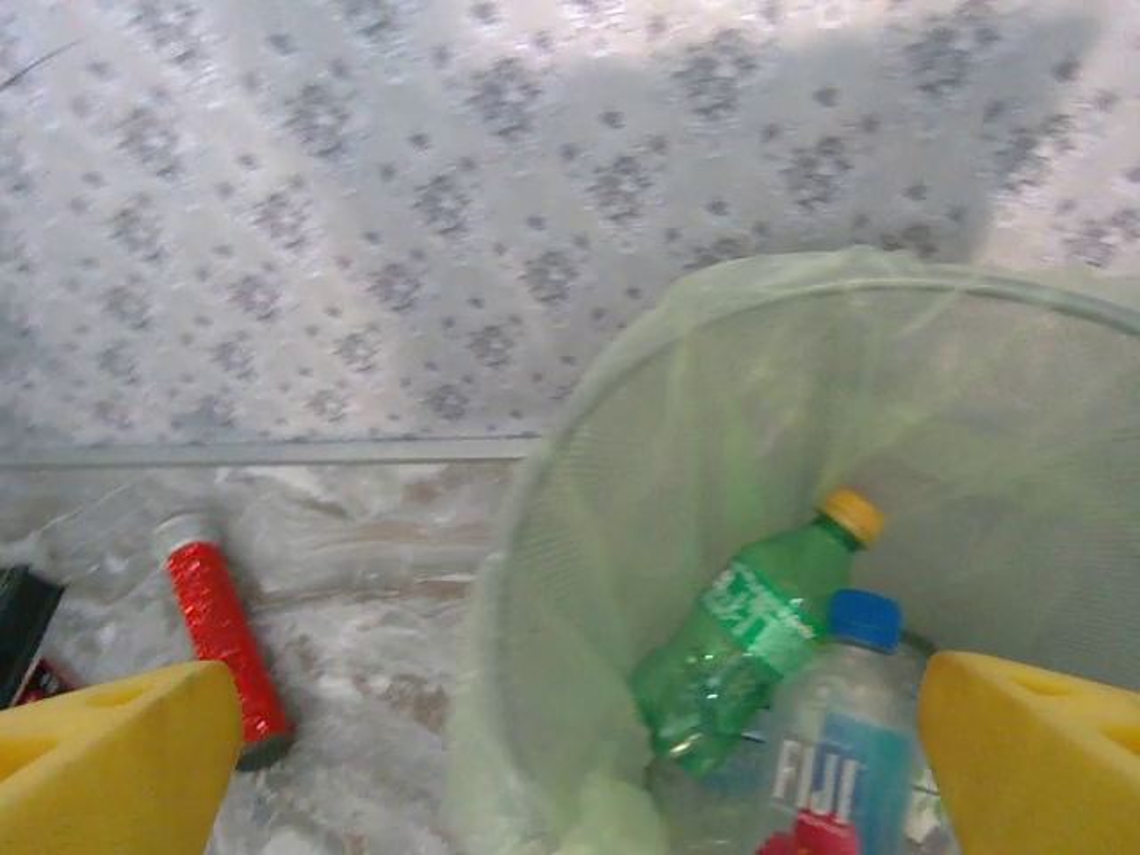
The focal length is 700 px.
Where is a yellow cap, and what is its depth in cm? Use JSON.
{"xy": [855, 517], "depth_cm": 34.7}
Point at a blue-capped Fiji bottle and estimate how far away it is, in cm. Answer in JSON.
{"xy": [838, 757], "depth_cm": 28.4}
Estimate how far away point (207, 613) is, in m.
0.512
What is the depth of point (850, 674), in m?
0.310
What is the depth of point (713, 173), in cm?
41.4
